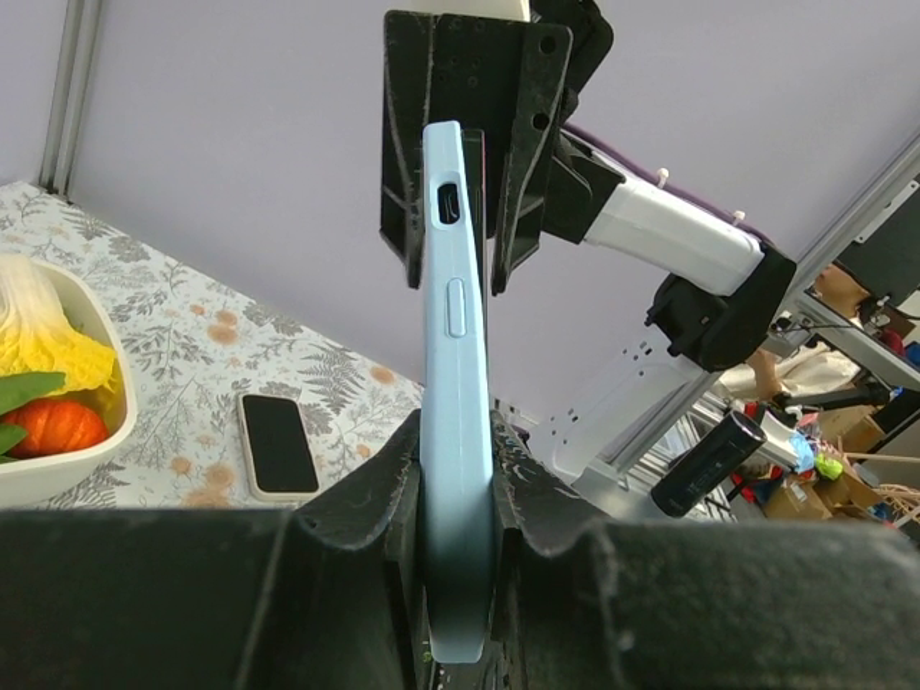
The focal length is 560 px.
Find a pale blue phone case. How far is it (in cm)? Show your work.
Pixel: (454, 403)
Endpoints: (424, 393), (487, 391)
Span in pixels = sqrt((487 - 424)^2 + (393 - 391)^2) = 63 px
True span: about 1.2 cm
Depth = focal length * true span / span in pixels = 560 * 1.2 / 63 = 10.7 cm
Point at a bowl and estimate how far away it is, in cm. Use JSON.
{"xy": [36, 480], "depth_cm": 43.0}
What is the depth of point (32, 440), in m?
0.431
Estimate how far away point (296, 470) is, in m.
0.622
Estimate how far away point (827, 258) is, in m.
0.766
